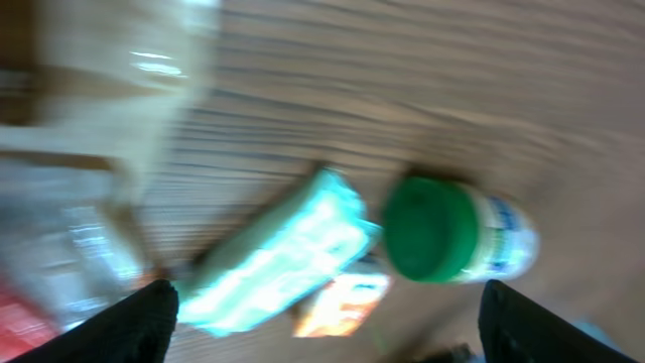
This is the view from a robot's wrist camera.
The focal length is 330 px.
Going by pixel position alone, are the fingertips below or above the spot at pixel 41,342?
In the picture, the fingertips are above the spot at pixel 41,342.
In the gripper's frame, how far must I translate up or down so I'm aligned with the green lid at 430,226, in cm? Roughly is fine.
Go 5 centimetres down.
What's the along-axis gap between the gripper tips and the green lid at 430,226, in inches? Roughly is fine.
Approximately 4 inches.
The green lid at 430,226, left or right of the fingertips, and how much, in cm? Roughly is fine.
For the green lid at 430,226: 7 centimetres right.
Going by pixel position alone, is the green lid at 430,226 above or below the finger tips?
In the picture, the green lid at 430,226 is above the finger tips.
